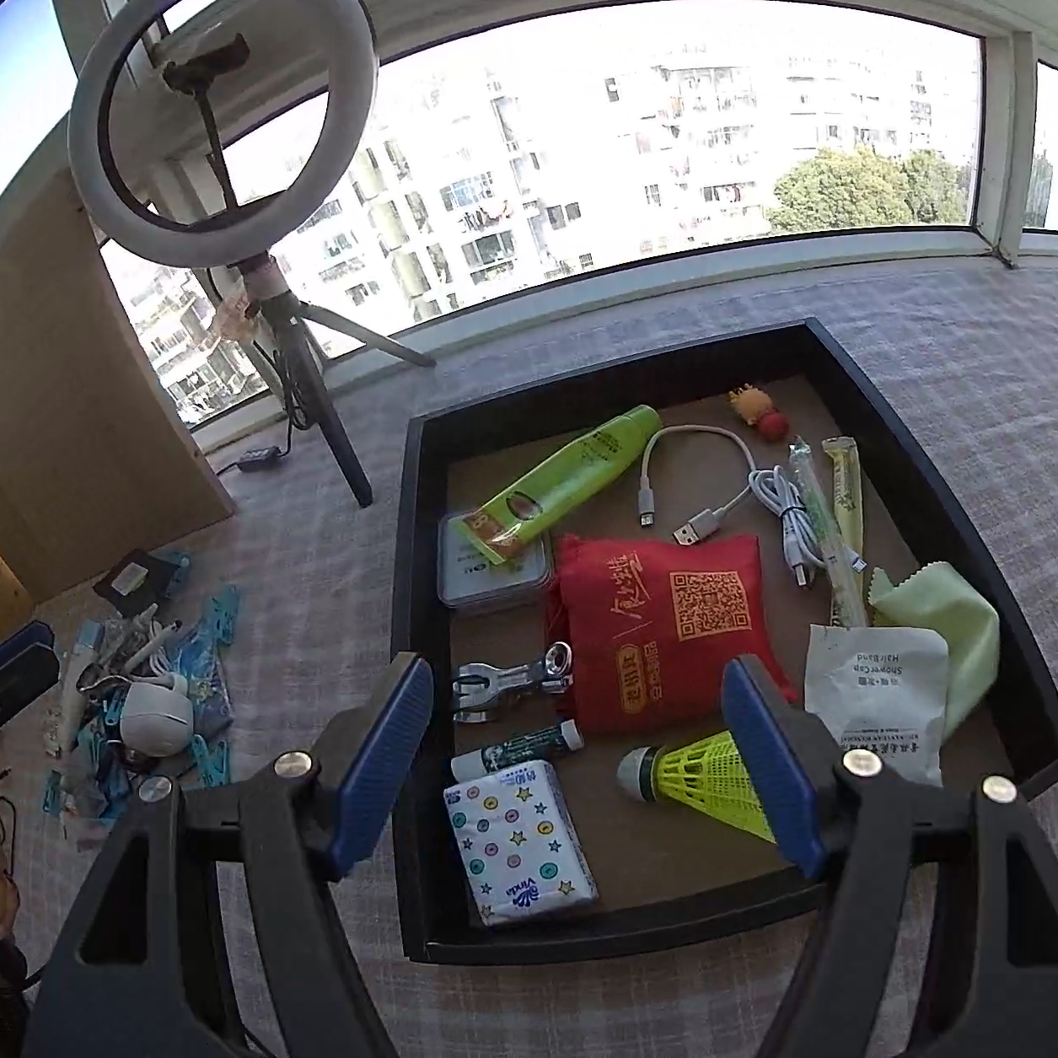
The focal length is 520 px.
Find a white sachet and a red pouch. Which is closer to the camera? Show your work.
White sachet: at (876, 686), depth ≈ 20.9 cm
Red pouch: at (651, 618), depth ≈ 23.8 cm
Depths: 20.9 < 23.8
Closer to the camera: white sachet
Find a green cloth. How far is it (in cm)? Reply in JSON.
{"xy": [937, 599], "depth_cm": 21.6}
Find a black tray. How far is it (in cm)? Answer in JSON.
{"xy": [932, 523], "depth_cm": 24.3}
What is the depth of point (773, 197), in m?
0.447
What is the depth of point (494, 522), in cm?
31.0
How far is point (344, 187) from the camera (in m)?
0.382
